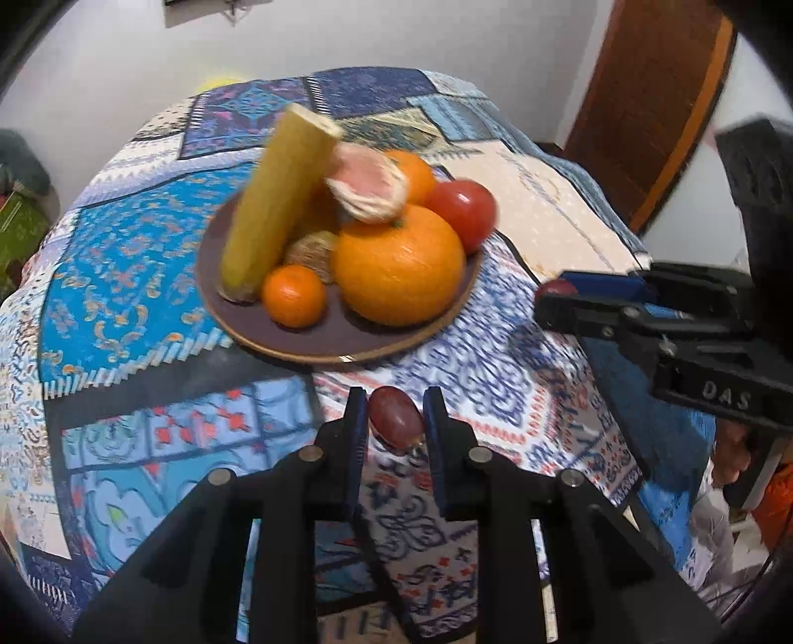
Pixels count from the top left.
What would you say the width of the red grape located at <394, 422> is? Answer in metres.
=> Around 0.028 metres, I'd say.
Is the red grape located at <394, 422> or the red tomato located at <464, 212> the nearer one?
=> The red grape.
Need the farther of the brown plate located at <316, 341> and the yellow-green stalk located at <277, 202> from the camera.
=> Farther: the brown plate
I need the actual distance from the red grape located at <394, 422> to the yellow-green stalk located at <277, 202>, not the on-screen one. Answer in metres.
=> Somewhere around 0.112 metres.
